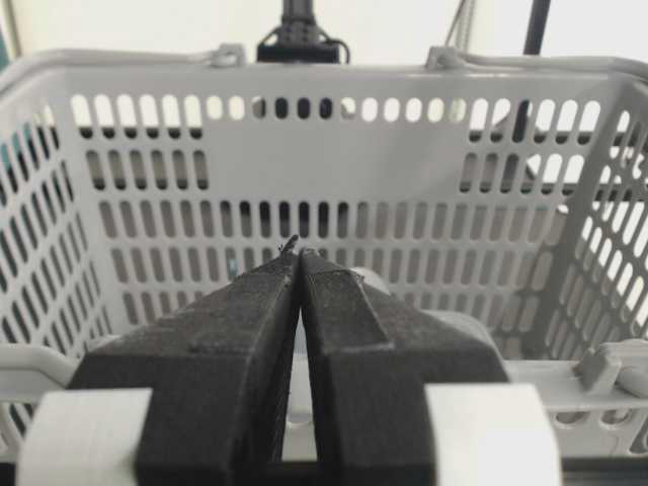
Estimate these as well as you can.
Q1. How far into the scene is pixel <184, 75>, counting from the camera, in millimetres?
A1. Approximately 422 millimetres.

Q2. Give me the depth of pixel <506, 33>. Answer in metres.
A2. Approximately 1.179 metres.

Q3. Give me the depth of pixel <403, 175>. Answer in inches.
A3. Approximately 19.1 inches.

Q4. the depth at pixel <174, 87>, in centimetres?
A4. Approximately 42.8 centimetres.

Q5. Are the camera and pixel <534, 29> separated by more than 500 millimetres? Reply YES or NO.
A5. YES.

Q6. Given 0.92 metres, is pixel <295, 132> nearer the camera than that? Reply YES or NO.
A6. YES.

